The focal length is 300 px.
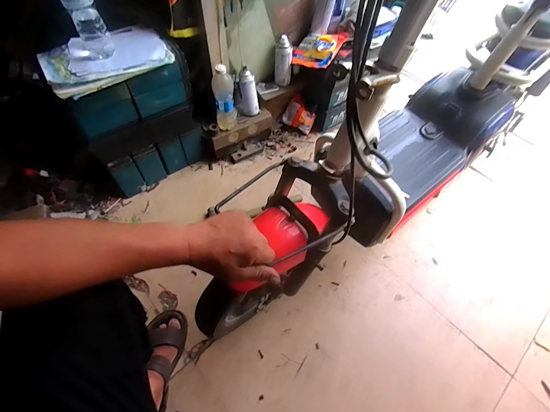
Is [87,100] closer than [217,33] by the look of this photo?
Yes

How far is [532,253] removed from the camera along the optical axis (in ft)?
3.36

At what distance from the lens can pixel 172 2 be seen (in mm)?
771

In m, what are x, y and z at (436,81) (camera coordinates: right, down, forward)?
(0.460, -0.354, 0.860)

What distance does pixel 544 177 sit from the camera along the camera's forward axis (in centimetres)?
117.1

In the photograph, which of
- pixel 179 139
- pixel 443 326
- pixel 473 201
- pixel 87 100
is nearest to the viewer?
pixel 87 100

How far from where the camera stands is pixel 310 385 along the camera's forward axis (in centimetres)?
77.3

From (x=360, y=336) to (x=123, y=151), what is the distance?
875 millimetres

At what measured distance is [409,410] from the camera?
75.5 cm

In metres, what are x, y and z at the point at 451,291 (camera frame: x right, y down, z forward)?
(0.533, 0.257, 0.912)

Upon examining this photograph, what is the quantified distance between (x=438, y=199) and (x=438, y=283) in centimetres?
33.6

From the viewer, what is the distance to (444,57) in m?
1.86

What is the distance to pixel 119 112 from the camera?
0.82 meters

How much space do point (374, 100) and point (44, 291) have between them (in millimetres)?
453

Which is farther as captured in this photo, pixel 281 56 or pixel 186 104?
pixel 281 56

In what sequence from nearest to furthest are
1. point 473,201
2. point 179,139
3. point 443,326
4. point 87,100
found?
1. point 87,100
2. point 443,326
3. point 179,139
4. point 473,201

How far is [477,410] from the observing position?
0.77 metres

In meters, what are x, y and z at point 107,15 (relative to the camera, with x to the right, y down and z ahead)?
(-0.675, -0.770, 1.218)

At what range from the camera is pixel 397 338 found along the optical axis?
0.84 metres

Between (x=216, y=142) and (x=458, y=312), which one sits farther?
(x=216, y=142)

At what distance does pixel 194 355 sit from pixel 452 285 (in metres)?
0.78

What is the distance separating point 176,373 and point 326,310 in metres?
0.43

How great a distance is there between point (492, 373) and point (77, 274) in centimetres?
99.2
